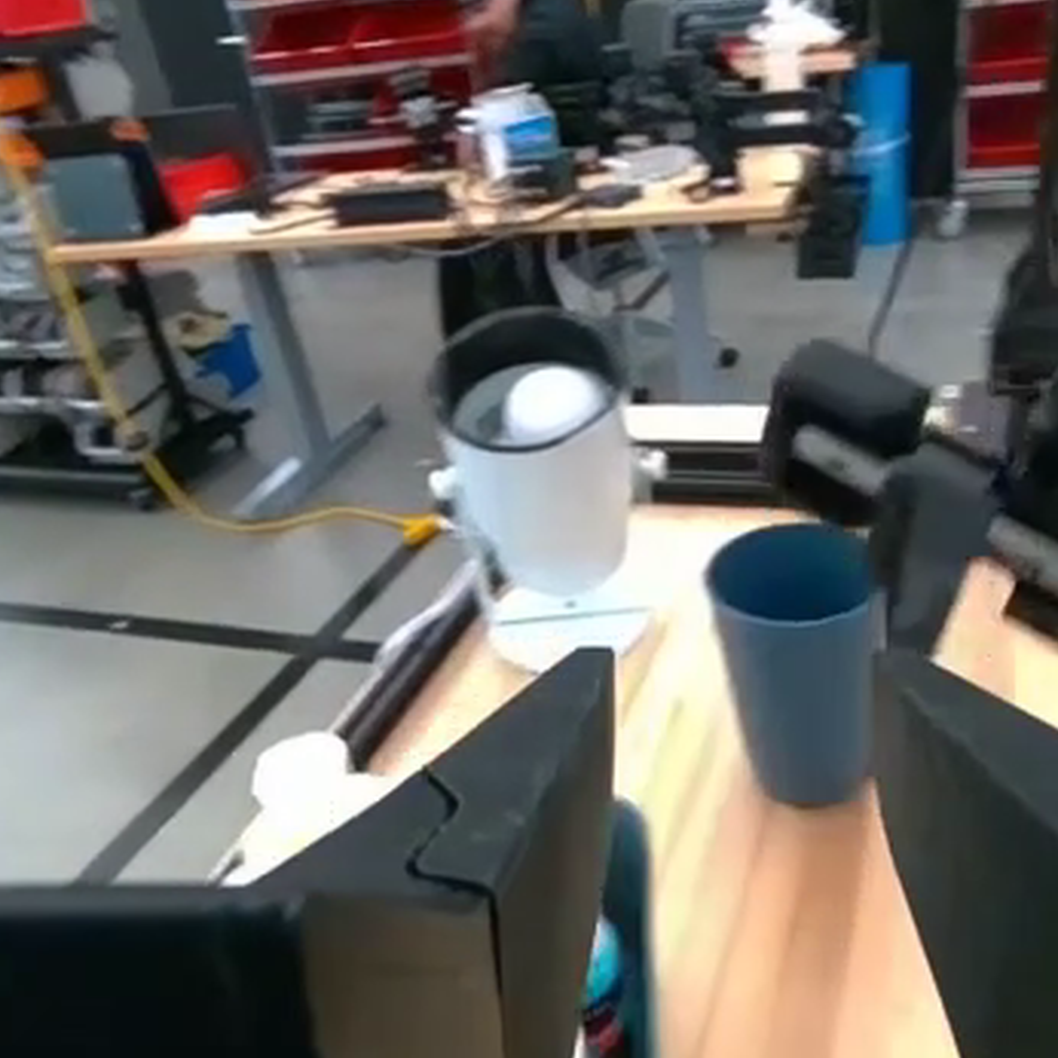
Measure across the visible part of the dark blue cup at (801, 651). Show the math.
Physical span: about 13.4 cm
Edge pixels: (777, 526), (832, 802)
Span in the image = sqrt((832 - 777)^2 + (802 - 526)^2) = 281 px
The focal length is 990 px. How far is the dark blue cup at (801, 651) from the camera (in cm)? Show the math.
Distance = focal length * physical span / span in the image = 990 * 13.4 / 281 = 47.2 cm
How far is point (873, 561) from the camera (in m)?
0.269
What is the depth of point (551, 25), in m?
2.384
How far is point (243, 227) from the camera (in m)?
2.278
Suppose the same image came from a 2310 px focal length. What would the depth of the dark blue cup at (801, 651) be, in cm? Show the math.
Distance = focal length * physical span / span in the image = 2310 * 13.4 / 281 = 110.2 cm
